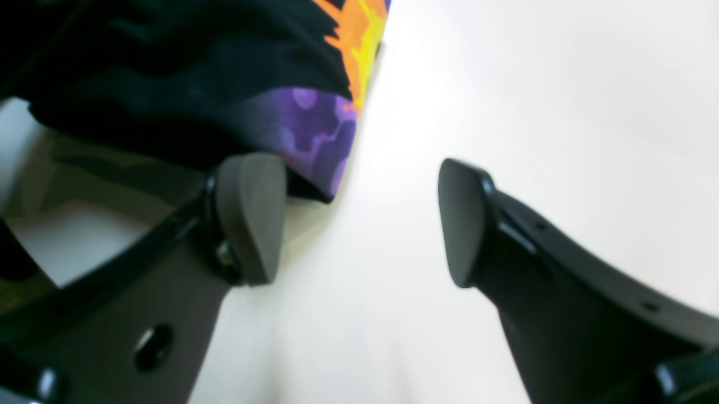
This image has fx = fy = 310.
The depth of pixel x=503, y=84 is 9.2 in.
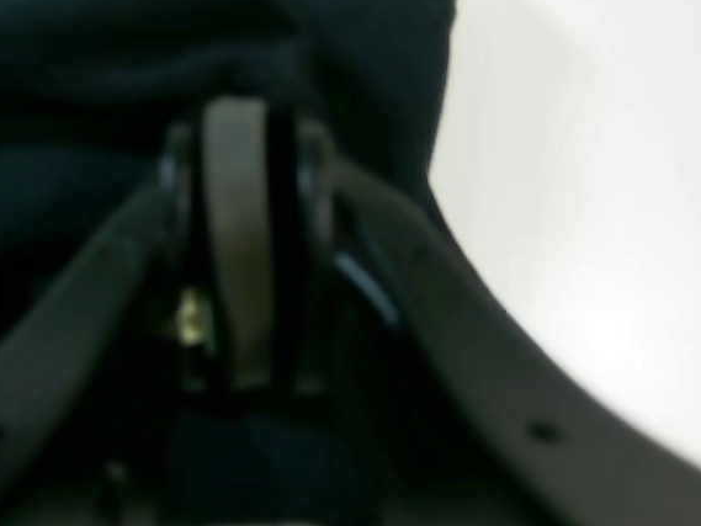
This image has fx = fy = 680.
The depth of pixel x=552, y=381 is 2.6 in.
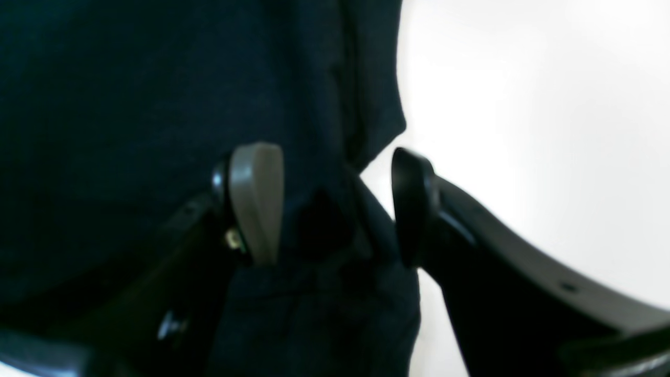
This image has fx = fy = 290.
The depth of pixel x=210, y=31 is 5.5 in.
